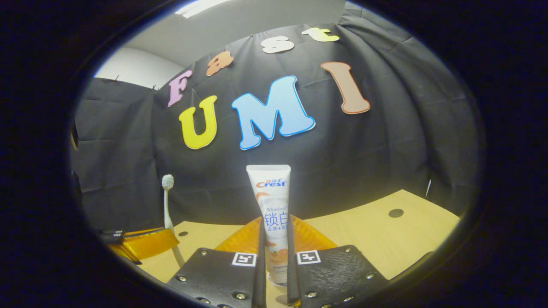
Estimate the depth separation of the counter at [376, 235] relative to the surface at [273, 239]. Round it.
Around 5 inches
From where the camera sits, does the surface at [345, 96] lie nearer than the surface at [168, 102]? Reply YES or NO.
YES
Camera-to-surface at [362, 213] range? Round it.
Around 15 inches
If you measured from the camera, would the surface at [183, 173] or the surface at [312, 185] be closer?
The surface at [312, 185]
